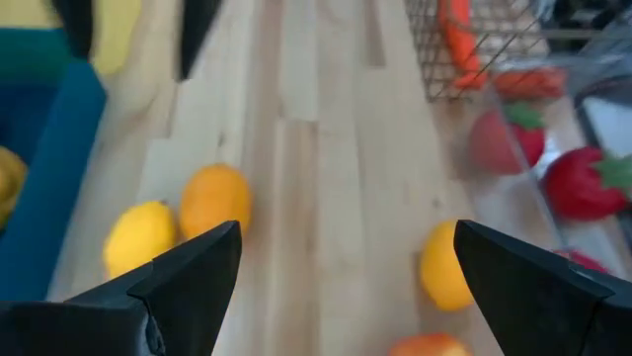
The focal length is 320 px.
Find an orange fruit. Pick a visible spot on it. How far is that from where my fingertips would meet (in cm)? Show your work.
Where the fingertips would meet: pixel (348, 237), depth ~ 11.0 cm
Orange fruit: pixel (215, 202), depth ~ 25.7 cm
Ahead = object depth - fingertip depth = 25.7 - 11.0 = 14.7 cm
Right of the fingertips ~ -9.3 cm
Down from the fingertips ~ -0.2 cm
Total distance = sqrt(ahead**2 + right**2 + down**2) = sqrt(14.7**2 + (-9.3)**2 + (-0.2)**2) = 17.4 cm
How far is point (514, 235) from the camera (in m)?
0.320
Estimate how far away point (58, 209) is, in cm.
27.0
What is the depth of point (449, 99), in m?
0.383
